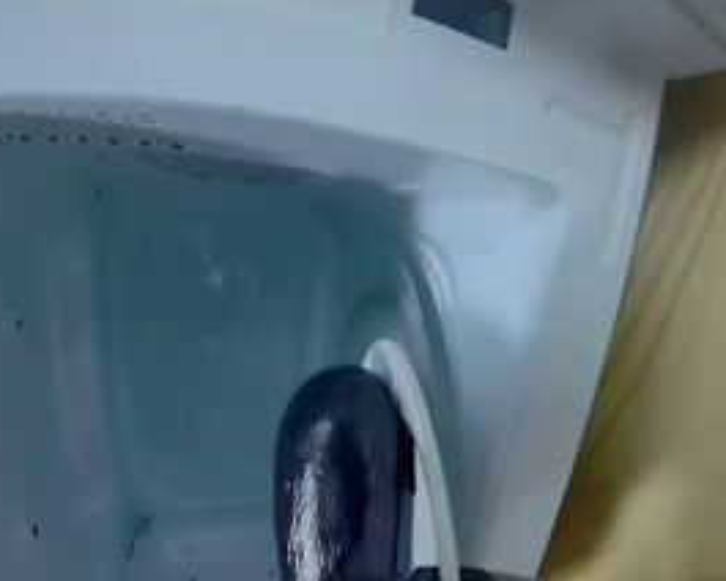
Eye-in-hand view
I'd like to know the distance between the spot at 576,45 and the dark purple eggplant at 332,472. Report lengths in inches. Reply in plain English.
The direct distance between the spot at 576,45 and the dark purple eggplant at 332,472 works out to 5.4 in.
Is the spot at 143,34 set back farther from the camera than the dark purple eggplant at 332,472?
no
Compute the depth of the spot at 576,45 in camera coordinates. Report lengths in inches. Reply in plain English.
In this image, the depth of the spot at 576,45 is roughly 3.4 in.
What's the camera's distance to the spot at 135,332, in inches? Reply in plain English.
The range from the camera to the spot at 135,332 is 11.7 in.
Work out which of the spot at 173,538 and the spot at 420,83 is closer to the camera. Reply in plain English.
In this photo, of the spot at 173,538 and the spot at 420,83, the one closer to the camera is the spot at 420,83.
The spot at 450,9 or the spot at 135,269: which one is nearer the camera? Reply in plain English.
For the spot at 450,9 versus the spot at 135,269, closer to the camera is the spot at 450,9.
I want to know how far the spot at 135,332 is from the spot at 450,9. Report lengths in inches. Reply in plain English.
A straight line from the spot at 135,332 to the spot at 450,9 would be 11.7 in long.
